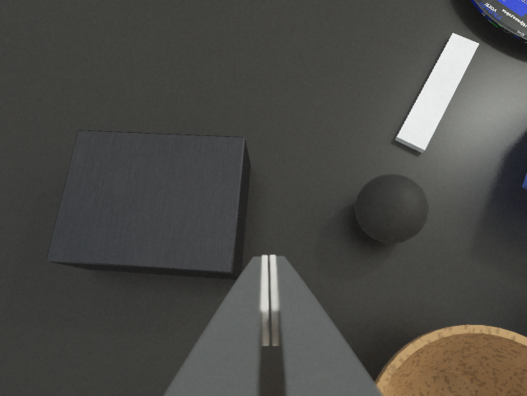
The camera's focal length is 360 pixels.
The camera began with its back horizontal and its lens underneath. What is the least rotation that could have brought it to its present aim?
17°
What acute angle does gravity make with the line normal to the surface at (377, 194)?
37°
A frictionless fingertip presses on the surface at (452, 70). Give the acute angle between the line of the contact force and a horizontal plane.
90°
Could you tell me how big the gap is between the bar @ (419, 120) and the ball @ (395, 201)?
0.039 meters
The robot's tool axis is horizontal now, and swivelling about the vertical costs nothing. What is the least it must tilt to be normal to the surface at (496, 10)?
90°
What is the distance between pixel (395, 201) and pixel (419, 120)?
0.092 meters
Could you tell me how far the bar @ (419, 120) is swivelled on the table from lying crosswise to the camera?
59°
